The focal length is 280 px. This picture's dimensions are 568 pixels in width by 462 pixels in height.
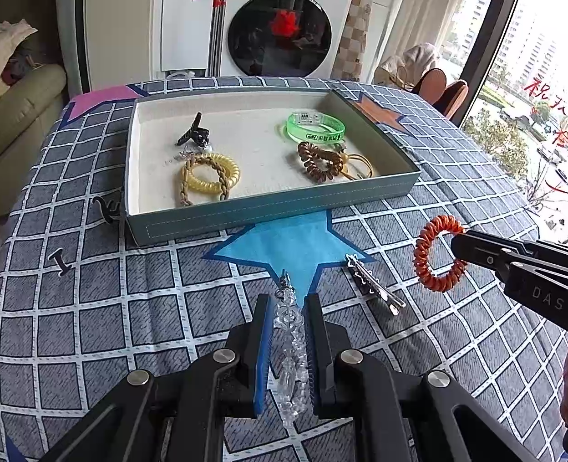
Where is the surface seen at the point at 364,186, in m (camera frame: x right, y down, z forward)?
(0.076, -0.042, 0.256)

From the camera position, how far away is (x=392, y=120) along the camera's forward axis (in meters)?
0.448

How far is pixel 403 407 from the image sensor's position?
0.197ft

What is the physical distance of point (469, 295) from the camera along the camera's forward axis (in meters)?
0.226

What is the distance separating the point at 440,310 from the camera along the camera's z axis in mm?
212

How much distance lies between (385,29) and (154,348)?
1819 mm

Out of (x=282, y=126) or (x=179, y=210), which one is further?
(x=282, y=126)

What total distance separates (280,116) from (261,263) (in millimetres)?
241

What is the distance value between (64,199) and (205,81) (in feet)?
1.040

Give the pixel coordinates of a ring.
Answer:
(439, 254)

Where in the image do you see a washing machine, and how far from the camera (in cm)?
[286,23], 103.8 cm

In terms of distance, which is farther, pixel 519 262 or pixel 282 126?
pixel 282 126

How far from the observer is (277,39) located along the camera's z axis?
3.589 ft

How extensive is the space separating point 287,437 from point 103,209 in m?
0.238

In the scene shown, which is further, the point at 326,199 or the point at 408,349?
the point at 326,199

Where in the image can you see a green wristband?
(316, 126)

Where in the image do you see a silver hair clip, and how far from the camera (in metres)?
[375, 283], 0.217 metres

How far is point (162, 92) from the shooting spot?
0.386 metres

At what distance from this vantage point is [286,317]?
4.98 inches

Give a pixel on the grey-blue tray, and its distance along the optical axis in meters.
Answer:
(268,210), 0.232 meters

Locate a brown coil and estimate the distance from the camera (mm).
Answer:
(321,162), 304 mm

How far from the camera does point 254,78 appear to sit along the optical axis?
0.459 metres

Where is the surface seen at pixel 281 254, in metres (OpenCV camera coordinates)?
(-0.002, 0.019, 0.225)
